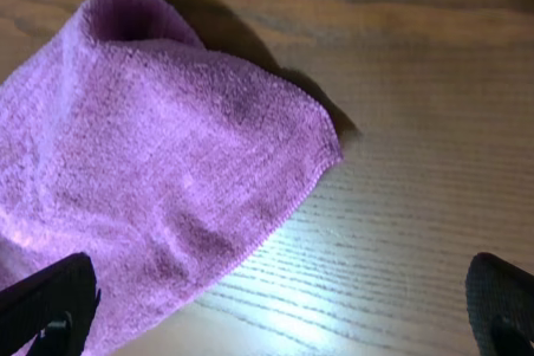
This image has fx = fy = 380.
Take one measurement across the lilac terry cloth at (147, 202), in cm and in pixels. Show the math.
Physical span ≈ 17.9 cm
Opposite edges: (10, 77), (225, 273)
Span in pixels = sqrt((225 - 10)^2 + (273 - 77)^2) = 291 px
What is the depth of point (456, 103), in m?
0.183
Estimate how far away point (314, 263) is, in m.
0.220
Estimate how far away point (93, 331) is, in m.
0.251
